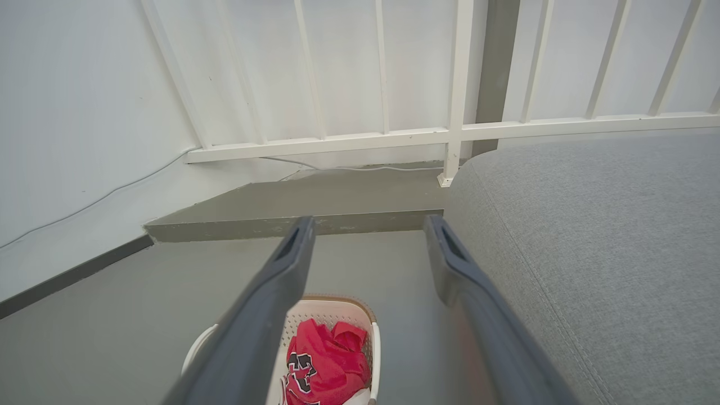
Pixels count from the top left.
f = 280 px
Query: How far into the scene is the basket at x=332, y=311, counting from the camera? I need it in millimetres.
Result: 509
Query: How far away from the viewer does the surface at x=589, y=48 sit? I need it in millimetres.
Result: 727
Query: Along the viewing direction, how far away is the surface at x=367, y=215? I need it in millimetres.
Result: 821
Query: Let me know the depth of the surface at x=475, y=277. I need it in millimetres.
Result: 79
